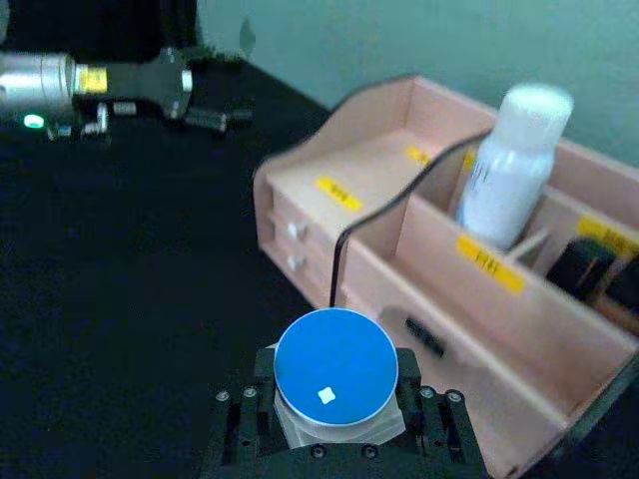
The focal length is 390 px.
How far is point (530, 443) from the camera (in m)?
0.203
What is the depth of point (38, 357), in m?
0.297
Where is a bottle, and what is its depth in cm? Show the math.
Location: (515, 157)
Opposite edges: (480, 145), (548, 177)
Span in the image = sqrt((548 - 480)^2 + (177 - 145)^2) = 75 px
Real span: about 4.3 cm
Depth = focal length * real span / span in the image = 390 * 4.3 / 75 = 22.4 cm
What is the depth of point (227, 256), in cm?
38.7
